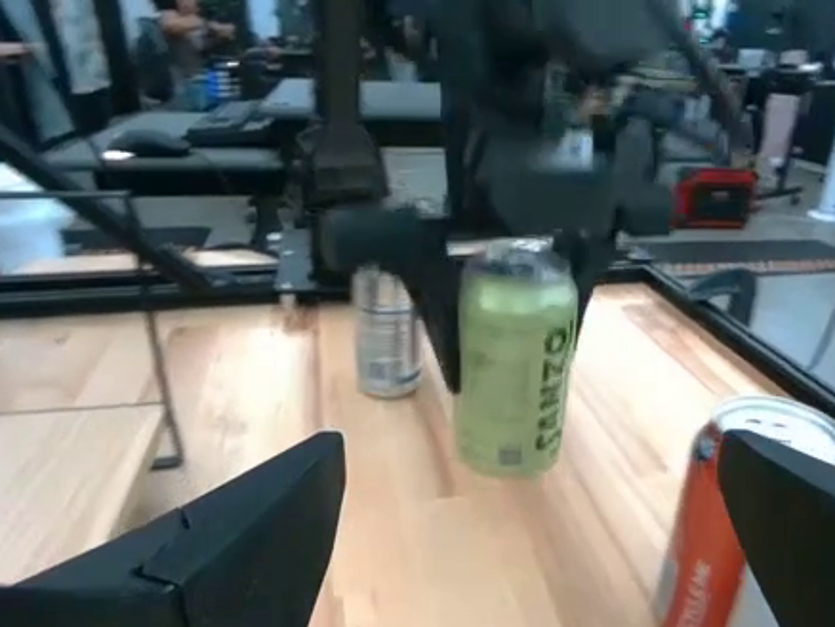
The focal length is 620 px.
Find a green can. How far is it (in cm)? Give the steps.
Location: (517, 284)
Endpoints: (463, 355), (571, 361)
Span in pixels = sqrt((571 - 463)^2 + (361 - 355)^2) = 108 px
True span ≈ 6.0 cm
Depth = focal length * true span / span in pixels = 620 * 6.0 / 108 = 34.4 cm
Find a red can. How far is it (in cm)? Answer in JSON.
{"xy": [704, 559], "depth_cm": 26.8}
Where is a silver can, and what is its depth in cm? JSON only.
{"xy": [386, 317], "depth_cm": 46.6}
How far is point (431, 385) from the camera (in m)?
0.52
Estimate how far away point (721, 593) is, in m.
0.27
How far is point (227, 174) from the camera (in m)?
0.98
